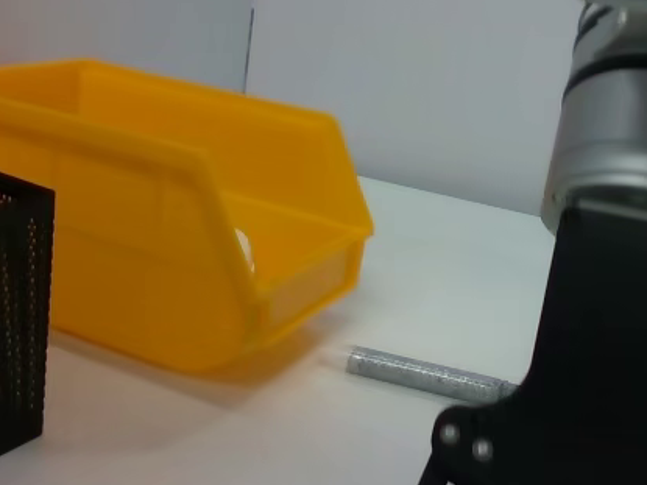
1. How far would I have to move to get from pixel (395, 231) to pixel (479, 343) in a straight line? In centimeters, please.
19.9cm.
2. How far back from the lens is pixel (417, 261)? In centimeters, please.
69.4cm.
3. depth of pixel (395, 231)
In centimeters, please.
75.2cm.
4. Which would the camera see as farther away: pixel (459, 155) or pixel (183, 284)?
Pixel (459, 155).
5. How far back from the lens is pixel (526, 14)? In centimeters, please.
84.8cm.
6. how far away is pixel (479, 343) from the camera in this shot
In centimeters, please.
56.8cm.
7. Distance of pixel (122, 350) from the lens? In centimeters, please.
48.8cm.
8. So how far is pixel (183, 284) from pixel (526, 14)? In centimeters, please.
51.8cm.
